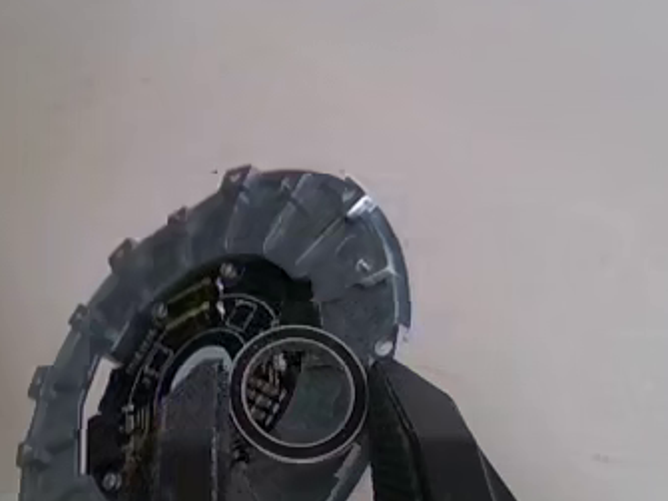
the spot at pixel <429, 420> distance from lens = 0.085m
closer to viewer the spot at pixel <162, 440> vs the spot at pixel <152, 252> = The spot at pixel <162, 440>
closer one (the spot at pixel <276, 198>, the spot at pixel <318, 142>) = The spot at pixel <276, 198>
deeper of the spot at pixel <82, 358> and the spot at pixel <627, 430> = The spot at pixel <627, 430>
